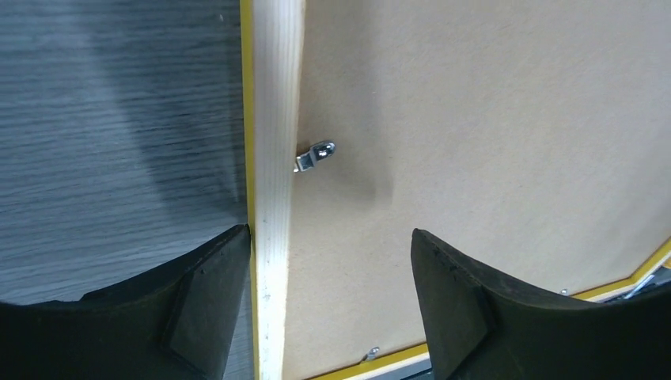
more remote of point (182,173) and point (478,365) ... point (182,173)
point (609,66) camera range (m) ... 0.161
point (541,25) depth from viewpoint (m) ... 0.134
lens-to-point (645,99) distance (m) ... 0.187
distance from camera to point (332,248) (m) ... 0.174
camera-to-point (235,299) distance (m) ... 0.129
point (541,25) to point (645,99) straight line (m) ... 0.105
